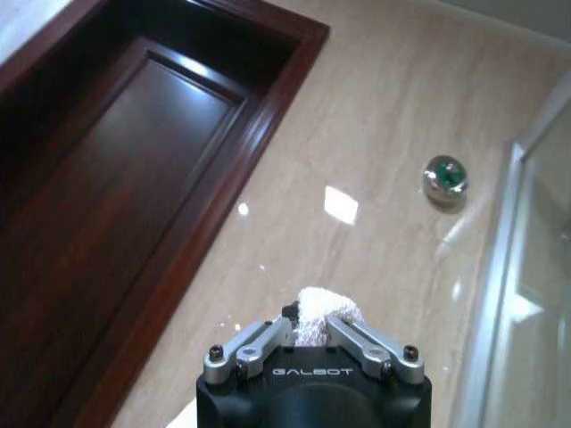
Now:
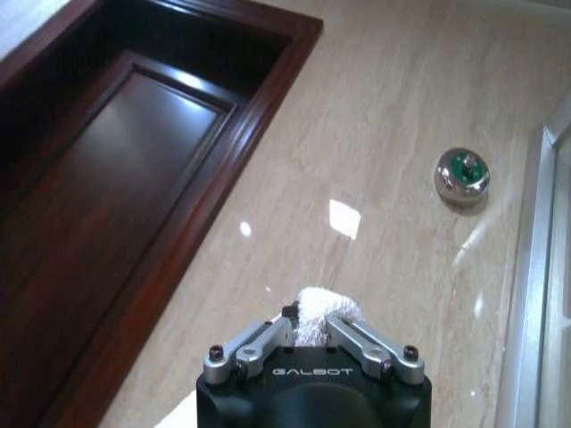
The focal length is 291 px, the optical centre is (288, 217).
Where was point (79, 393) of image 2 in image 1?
[122, 347]
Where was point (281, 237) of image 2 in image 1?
[291, 224]
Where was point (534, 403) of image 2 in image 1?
[488, 363]
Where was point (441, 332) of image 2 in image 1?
[421, 308]
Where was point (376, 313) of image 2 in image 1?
[370, 291]
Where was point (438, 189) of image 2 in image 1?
[425, 190]
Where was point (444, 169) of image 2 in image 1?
[431, 173]
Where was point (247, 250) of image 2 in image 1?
[262, 233]
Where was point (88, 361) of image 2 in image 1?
[119, 323]
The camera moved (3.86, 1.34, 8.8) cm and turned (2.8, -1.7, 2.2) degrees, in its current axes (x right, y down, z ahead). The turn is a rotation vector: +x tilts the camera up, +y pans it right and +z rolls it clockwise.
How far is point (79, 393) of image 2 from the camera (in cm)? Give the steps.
In image 1: (122, 347)
Lens distortion: small, but non-square pixels can throw off triangulation
Depth by eye ≈ 44.2 cm
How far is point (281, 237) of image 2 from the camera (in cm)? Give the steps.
In image 1: (291, 224)
Lens distortion: small
Without the rotation = (291, 224) rotated by (-2.8, 1.7, -2.2) degrees = (300, 238)
Parallax in x = 300 - 281 = 19 px
Pixels from centre = 300 - 288 = 12 px
Depth = (focal length × move right - pixels from centre × move ahead) / parallax = (291 × 3.86 - 12 × 8.8) / 19 = (1123.26 - 105.6) / 19 = 1017.66 / 19 = 53.6 cm
